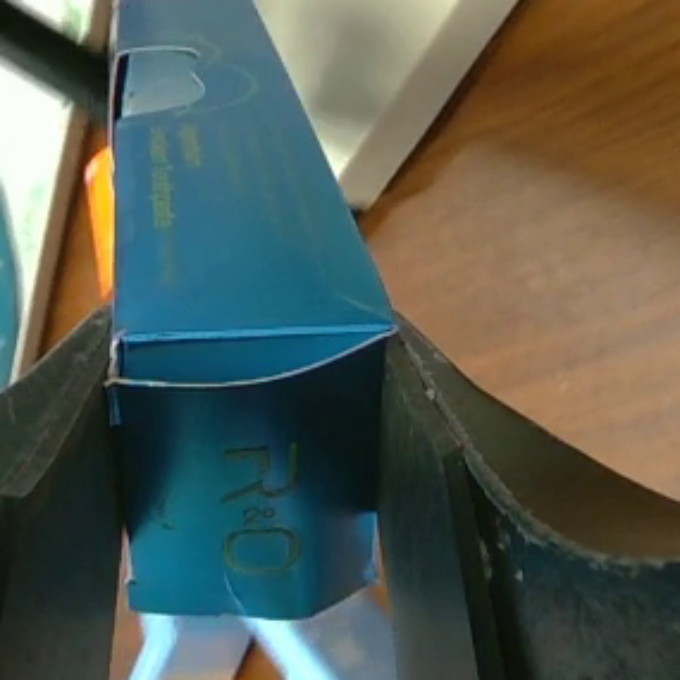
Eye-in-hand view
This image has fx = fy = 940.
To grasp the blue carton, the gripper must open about 36 mm.
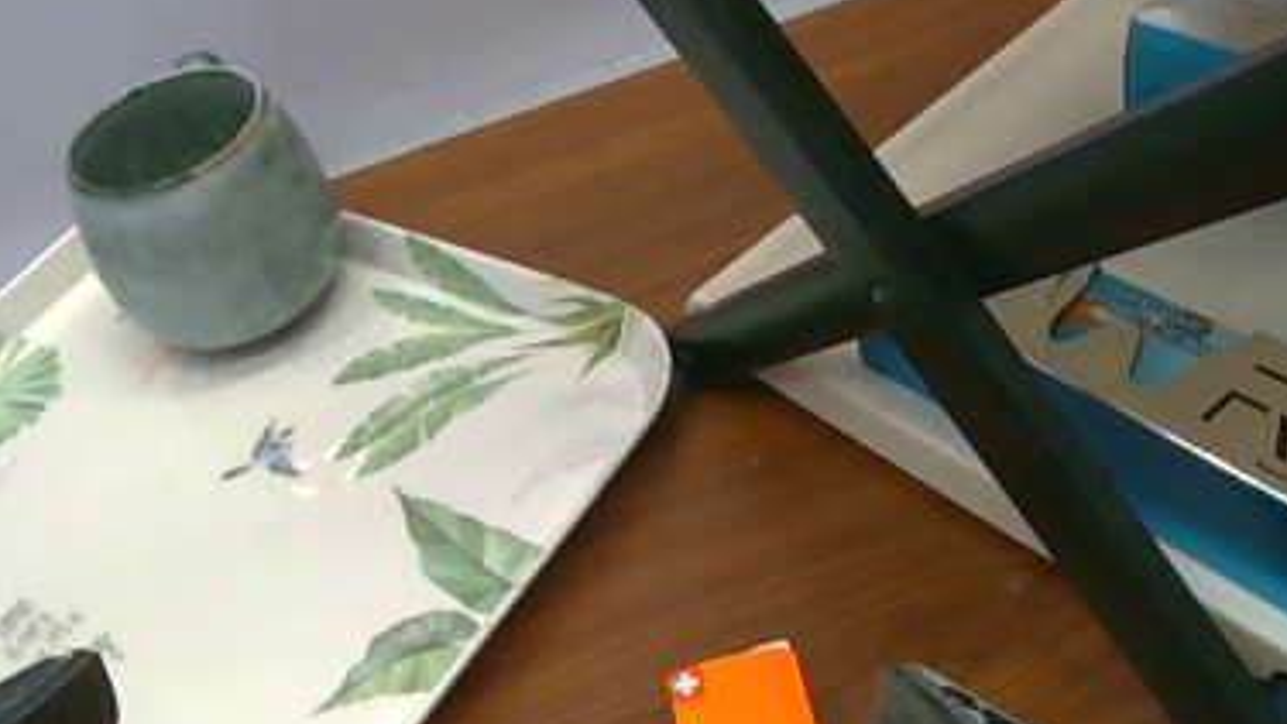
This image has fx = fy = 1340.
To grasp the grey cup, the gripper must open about 90 mm.
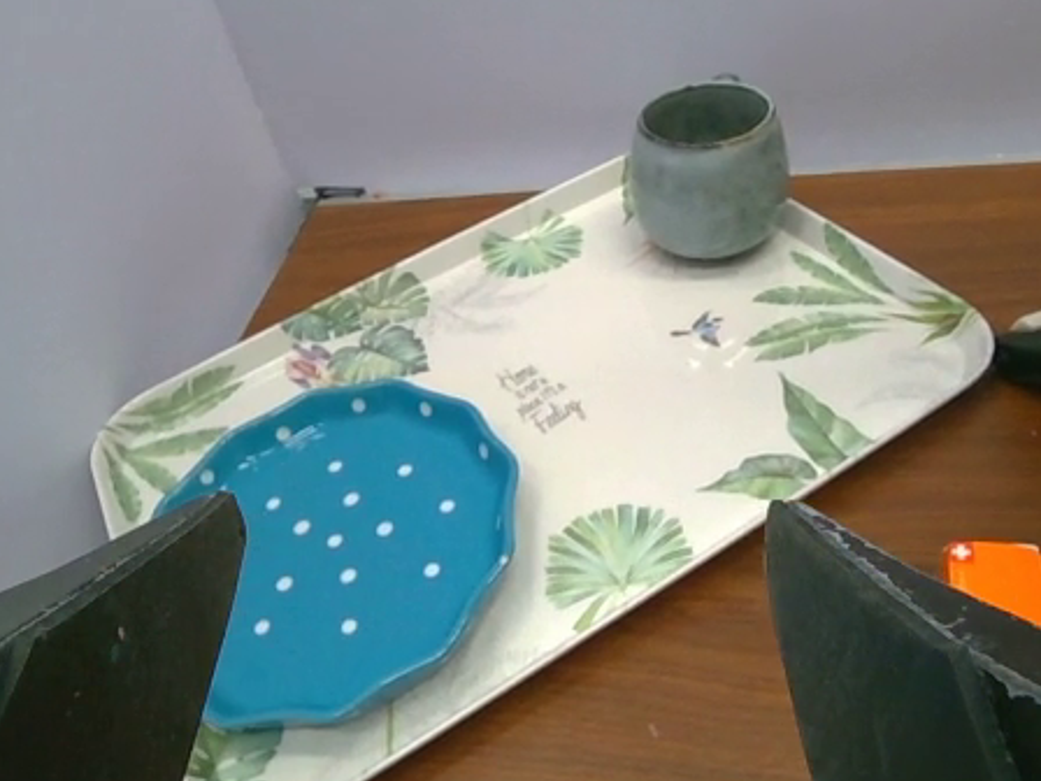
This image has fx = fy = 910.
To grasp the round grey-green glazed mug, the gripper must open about 93 mm.
